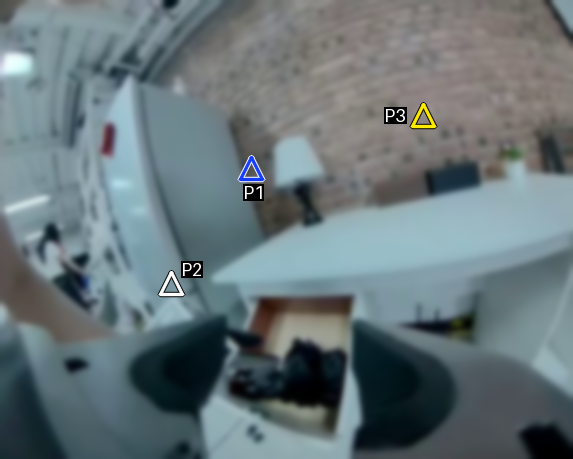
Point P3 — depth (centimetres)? 55.4 cm
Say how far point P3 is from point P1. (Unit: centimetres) 90.0 cm
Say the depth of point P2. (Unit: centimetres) 53.3 cm
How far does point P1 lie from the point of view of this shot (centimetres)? 97.3 cm
